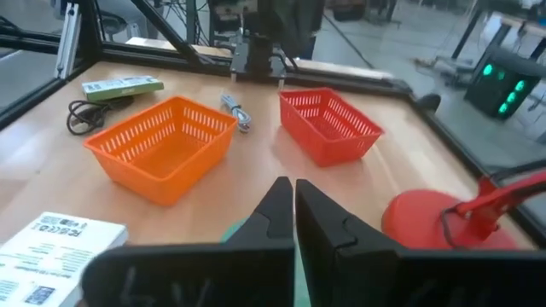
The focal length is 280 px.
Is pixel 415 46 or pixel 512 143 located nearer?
pixel 512 143

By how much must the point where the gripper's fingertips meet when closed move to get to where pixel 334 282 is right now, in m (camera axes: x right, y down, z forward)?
(0.004, 0.012, -0.044)

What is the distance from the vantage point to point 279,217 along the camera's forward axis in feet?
0.24

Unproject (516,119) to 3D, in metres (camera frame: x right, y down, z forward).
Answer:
(2.735, -0.364, 3.077)

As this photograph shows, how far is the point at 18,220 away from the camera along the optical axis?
0.27m

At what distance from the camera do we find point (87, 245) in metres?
0.24

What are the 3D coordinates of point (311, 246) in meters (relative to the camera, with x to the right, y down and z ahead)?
(0.012, 0.027, 0.081)

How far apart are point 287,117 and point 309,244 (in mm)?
396

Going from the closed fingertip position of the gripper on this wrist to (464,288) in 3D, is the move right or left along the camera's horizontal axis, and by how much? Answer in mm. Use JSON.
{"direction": "right", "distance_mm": 16}

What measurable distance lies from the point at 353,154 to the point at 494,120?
135.01 inches

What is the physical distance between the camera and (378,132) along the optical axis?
0.42 metres

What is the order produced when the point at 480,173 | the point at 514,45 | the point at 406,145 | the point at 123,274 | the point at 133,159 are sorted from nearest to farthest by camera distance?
the point at 123,274 → the point at 133,159 → the point at 480,173 → the point at 406,145 → the point at 514,45

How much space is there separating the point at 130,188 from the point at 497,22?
458.4 cm

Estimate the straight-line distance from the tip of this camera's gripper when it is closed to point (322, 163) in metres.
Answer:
0.31

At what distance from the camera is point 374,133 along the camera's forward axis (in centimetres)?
43.1

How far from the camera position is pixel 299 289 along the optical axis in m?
0.23

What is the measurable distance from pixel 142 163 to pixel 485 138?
3.12 metres

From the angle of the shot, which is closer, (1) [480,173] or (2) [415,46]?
(1) [480,173]

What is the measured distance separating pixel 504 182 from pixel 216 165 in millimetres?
333

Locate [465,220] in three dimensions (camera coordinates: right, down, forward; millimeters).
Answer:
(234, 82, 333)

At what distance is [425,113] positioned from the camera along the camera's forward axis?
612mm

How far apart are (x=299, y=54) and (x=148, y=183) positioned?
0.21 meters

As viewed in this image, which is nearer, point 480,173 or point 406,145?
point 480,173

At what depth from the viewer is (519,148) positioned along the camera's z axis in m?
2.52

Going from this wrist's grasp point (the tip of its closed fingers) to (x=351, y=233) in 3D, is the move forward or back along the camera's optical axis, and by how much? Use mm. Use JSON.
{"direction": "back", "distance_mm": 42}

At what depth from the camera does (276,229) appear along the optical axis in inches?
2.62

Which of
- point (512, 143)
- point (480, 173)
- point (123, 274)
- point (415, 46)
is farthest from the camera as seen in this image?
point (415, 46)
